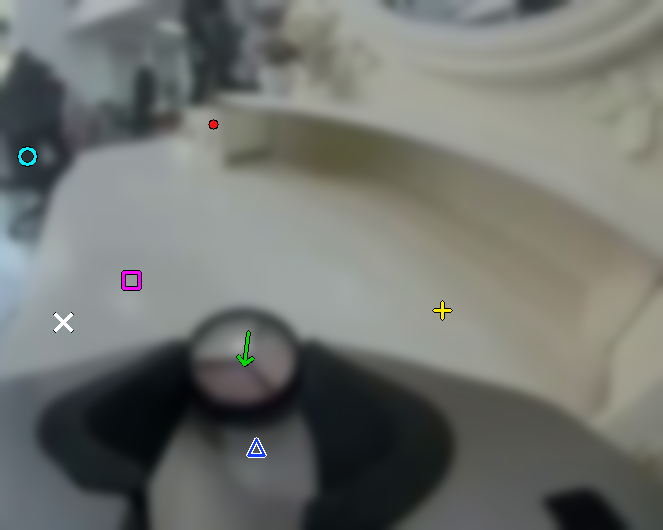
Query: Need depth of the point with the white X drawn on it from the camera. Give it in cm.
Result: 9.0
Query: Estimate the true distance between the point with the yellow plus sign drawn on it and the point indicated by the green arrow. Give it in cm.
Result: 10.7
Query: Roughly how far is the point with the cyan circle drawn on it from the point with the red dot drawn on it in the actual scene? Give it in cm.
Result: 173.0
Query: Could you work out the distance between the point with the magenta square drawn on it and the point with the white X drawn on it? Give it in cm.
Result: 4.7
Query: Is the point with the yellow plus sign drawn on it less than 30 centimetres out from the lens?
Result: Yes.
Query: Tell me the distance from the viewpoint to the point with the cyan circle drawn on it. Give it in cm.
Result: 73.2
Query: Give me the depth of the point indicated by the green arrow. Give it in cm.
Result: 10.2
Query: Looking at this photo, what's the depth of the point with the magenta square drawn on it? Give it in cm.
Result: 12.5
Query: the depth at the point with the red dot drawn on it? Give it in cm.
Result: 26.0
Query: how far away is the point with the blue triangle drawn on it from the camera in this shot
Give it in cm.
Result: 9.7
